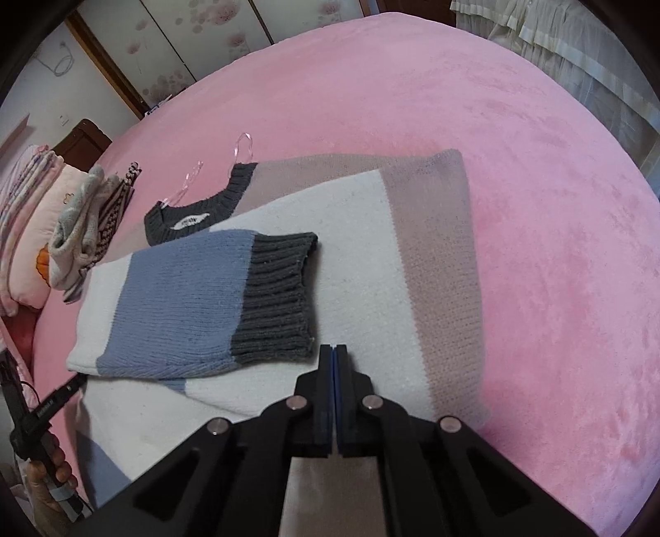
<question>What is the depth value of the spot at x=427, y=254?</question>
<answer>13.2 cm.</answer>
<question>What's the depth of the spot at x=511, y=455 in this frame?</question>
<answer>8.4 cm.</answer>
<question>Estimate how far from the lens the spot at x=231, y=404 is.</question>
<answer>13.0 cm.</answer>
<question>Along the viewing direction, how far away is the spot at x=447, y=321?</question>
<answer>11.7 cm.</answer>
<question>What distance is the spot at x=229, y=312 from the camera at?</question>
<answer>15.1 cm.</answer>
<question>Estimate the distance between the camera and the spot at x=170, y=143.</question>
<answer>42.9 cm.</answer>
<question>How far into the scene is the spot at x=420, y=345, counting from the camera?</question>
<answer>11.7 cm.</answer>
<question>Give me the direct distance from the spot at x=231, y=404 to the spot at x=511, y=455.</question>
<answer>16.3 cm.</answer>
